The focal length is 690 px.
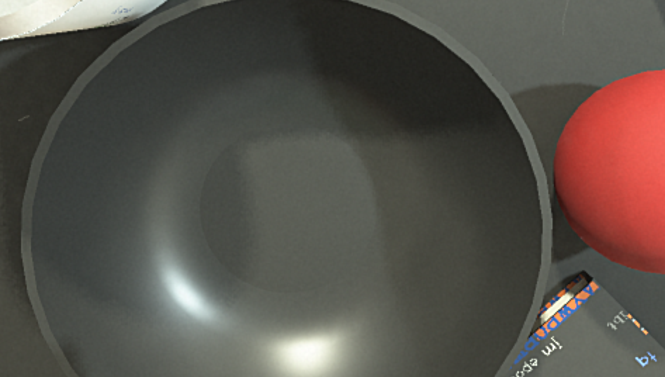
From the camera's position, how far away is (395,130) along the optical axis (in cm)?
24.7

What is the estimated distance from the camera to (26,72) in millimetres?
243

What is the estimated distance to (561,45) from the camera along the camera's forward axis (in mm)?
253

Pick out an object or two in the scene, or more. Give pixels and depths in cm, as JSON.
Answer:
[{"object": "bowl", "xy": [287, 232], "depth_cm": 26.1}]

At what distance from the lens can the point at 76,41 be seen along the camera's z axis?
241mm

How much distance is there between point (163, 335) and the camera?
0.25 meters

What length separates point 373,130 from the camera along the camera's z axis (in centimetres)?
25.1

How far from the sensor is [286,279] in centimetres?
26.6
